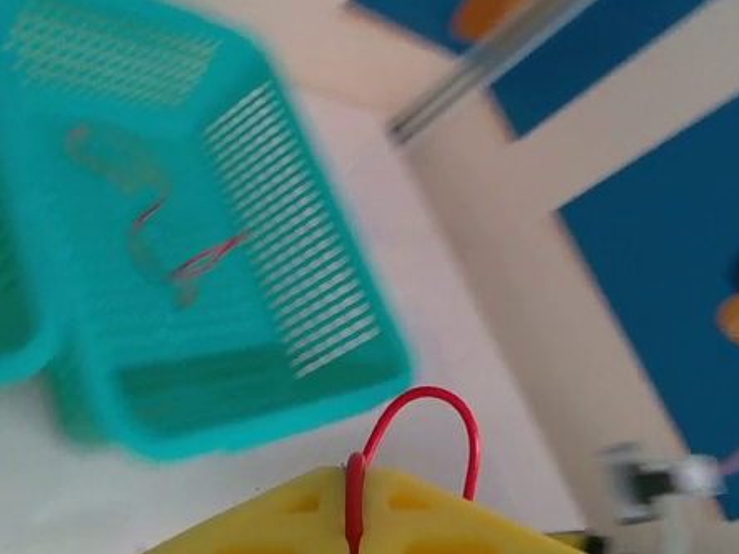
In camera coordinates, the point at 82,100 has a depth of 51.5 cm.
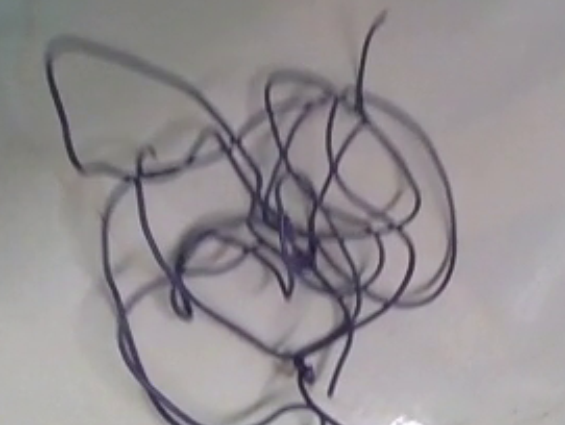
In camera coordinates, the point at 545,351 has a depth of 30.3 cm.
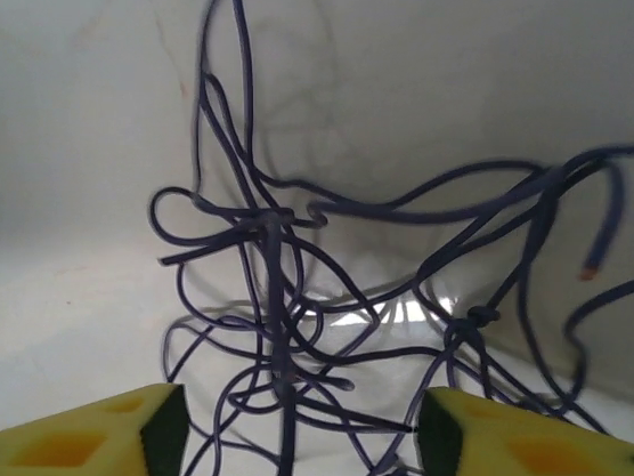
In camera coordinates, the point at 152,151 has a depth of 13.2 cm.
